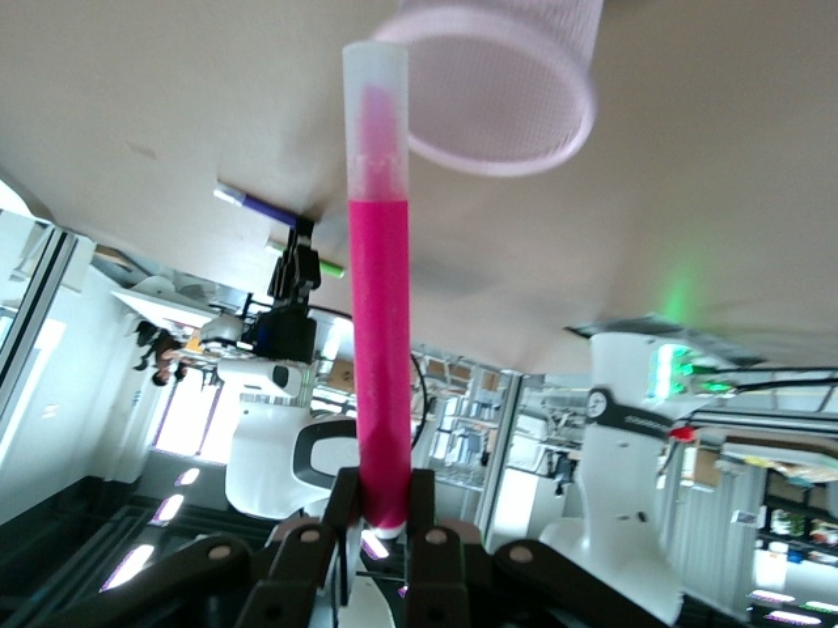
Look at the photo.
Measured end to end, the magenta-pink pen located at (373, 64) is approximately 5 in.
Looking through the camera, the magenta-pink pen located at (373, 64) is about 5 in away.
